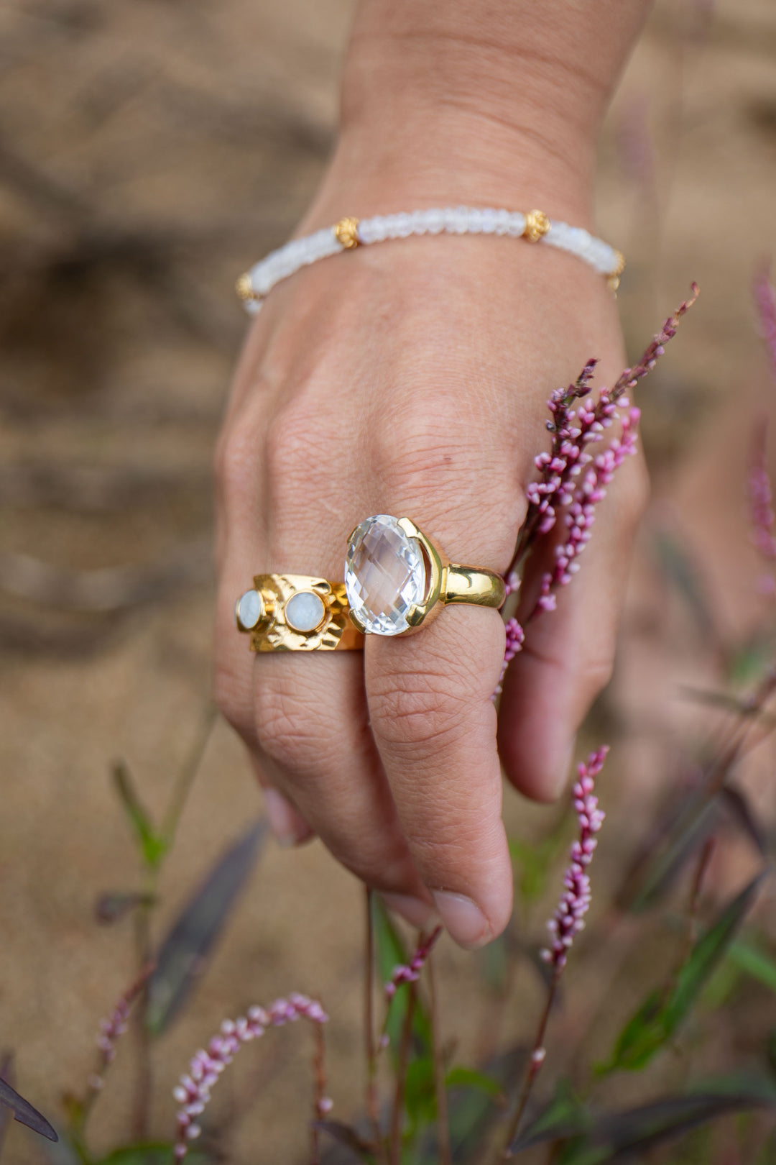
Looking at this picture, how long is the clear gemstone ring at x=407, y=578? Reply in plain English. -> I'd say 2.5 centimetres.
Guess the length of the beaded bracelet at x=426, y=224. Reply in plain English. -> Probably 6.7 centimetres.
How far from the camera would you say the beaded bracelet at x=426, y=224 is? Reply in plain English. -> 21.7 centimetres or so.
